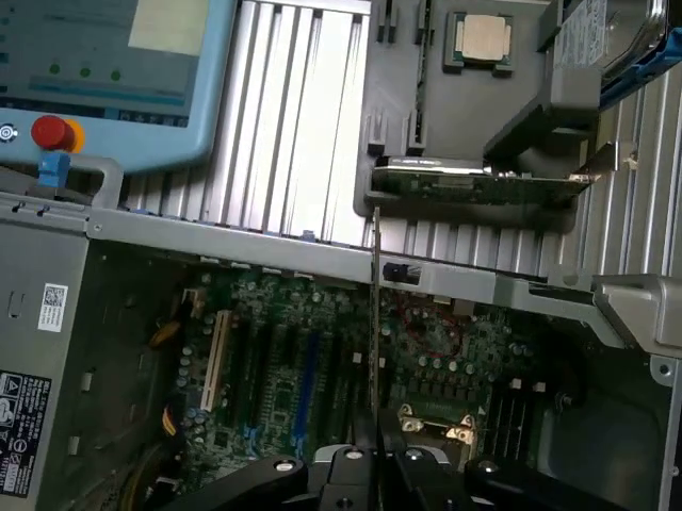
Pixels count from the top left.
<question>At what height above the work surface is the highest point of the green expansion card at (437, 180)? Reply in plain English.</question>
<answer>It reaches 92 mm.</answer>
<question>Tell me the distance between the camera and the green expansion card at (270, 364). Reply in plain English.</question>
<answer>Maybe 372 mm.</answer>
